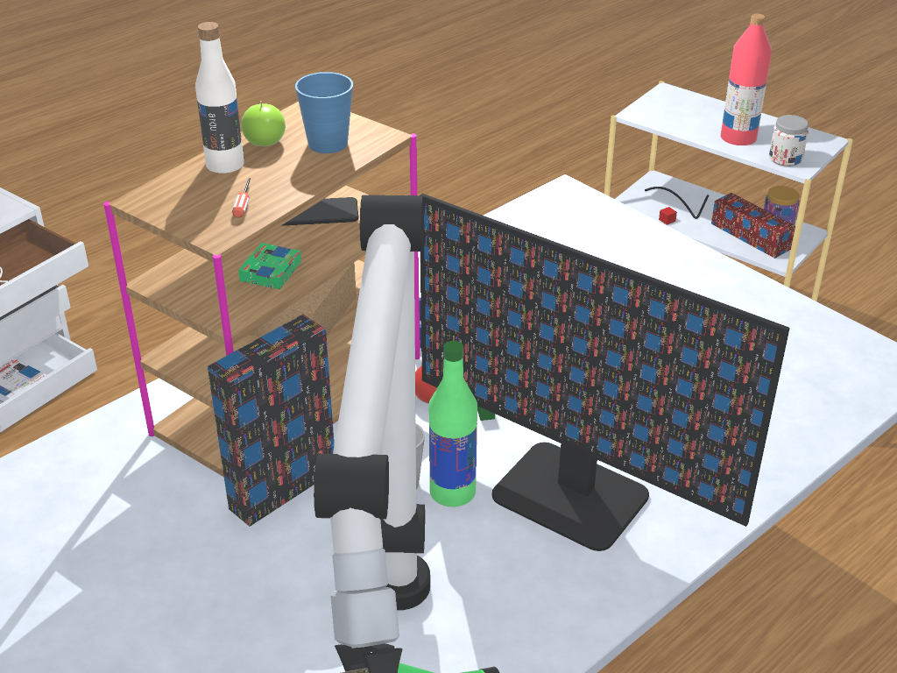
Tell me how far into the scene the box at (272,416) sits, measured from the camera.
Roughly 1.91 metres from the viewpoint.
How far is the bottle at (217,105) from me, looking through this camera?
1.88 metres from the camera.
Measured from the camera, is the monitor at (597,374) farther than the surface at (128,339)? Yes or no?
no
